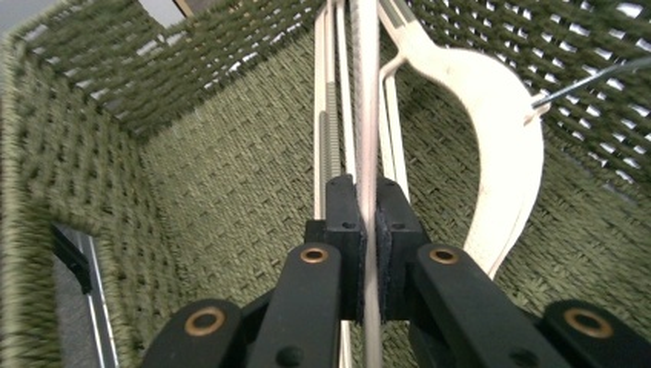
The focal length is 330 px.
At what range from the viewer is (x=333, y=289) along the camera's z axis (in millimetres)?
63

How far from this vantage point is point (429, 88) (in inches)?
9.75

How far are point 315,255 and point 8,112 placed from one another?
0.191 metres

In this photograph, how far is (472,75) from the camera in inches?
6.37

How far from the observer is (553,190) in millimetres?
194

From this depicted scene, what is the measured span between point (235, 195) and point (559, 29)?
220 millimetres

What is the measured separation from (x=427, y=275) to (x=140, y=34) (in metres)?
0.274

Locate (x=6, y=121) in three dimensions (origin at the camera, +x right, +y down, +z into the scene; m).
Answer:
(-0.158, -0.031, 0.164)

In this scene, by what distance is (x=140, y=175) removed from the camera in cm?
26.9

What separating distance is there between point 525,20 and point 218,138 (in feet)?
0.751

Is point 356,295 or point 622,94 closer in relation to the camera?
point 356,295

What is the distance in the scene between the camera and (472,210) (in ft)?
0.665

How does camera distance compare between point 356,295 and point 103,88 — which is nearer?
point 356,295

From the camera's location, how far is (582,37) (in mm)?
151

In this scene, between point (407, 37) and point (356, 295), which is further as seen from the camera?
point (407, 37)

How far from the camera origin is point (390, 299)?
83mm

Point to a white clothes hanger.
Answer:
(367,92)

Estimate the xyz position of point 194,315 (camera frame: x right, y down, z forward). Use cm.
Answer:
(-2.3, 2.3, 5.8)
